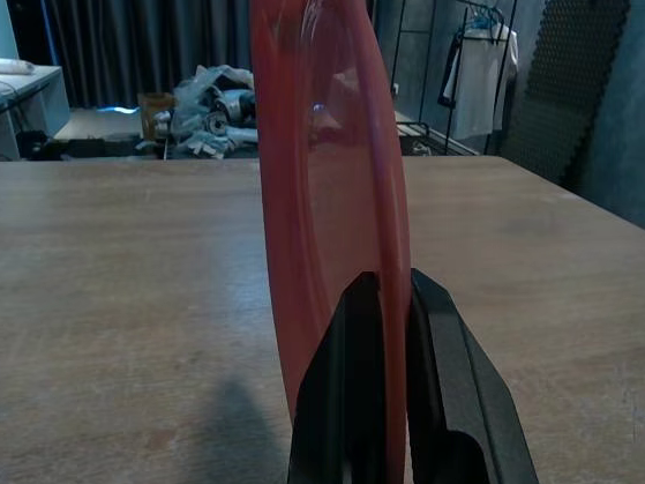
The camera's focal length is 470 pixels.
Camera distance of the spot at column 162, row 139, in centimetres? I'd say 174.4 cm.
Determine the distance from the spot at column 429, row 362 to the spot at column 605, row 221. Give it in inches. Somewhere around 22.5 in.
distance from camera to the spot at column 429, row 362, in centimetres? Maybe 7.4 cm.
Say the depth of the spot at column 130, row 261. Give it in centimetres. About 42.1 cm from the camera.
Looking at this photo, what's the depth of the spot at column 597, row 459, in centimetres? The spot at column 597, row 459 sits about 24.1 cm away.
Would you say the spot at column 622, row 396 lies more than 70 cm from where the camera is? No.
